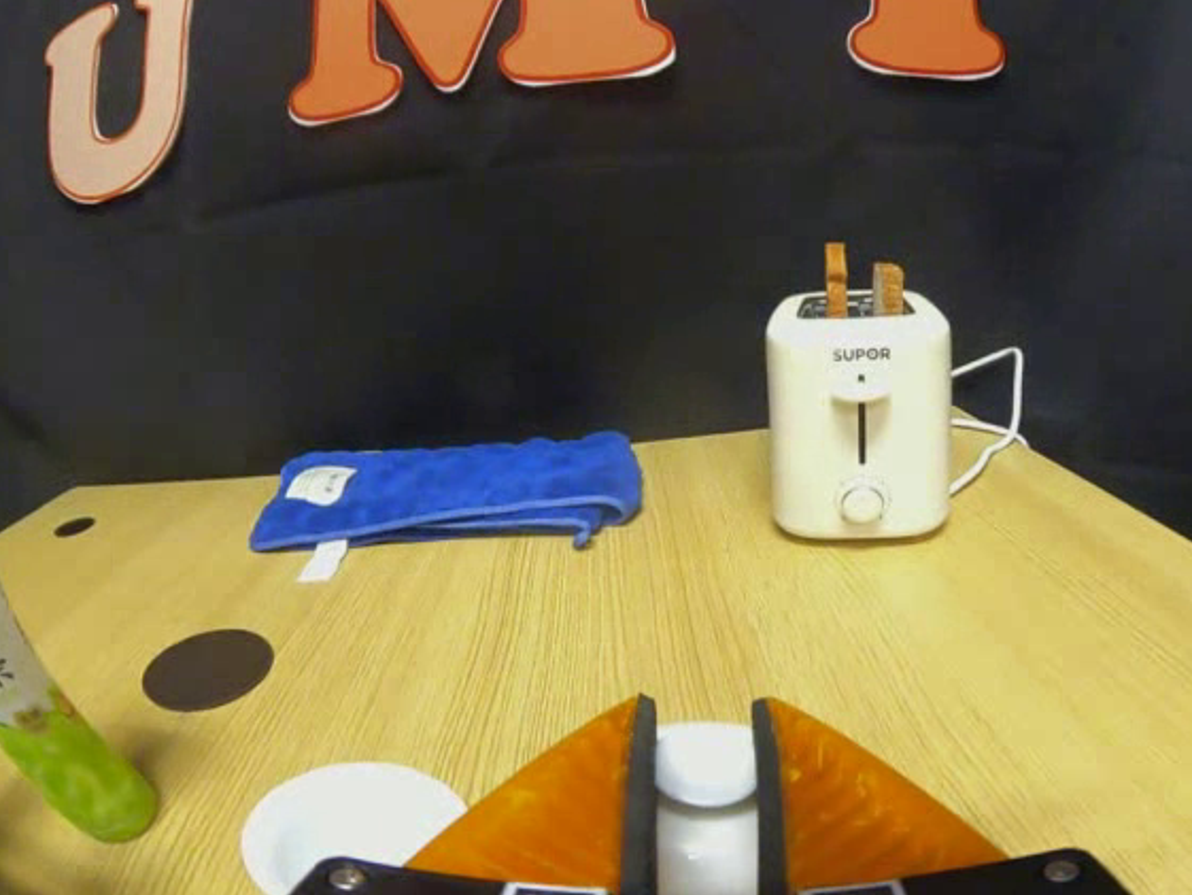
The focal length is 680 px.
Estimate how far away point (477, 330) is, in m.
0.633
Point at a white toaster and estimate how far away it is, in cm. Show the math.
Location: (853, 370)
Opposite edges: (770, 415), (950, 415)
Apparent size = 950 - 770 = 180 px
Actual size ≈ 12.0 cm
Distance from the camera = focal length · actual size / apparent size = 680 · 12.0 / 180 = 45.3 cm
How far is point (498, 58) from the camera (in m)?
0.540
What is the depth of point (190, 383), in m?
0.608
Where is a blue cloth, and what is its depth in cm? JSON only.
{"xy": [494, 487], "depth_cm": 53.8}
